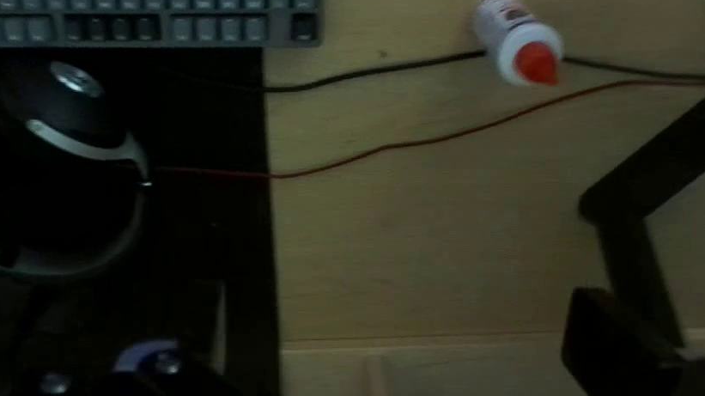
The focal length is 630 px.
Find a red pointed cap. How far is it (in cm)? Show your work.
Pixel: (534, 62)
Opposite edges: (514, 63), (556, 63)
Span in pixels = 556 - 514 = 42 px
Physical span ≈ 2.7 cm
Depth = focal length * physical span / span in pixels = 630 * 2.7 / 42 = 40.5 cm
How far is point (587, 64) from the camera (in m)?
0.527
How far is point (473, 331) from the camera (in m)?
0.696
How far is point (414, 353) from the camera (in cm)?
71.4
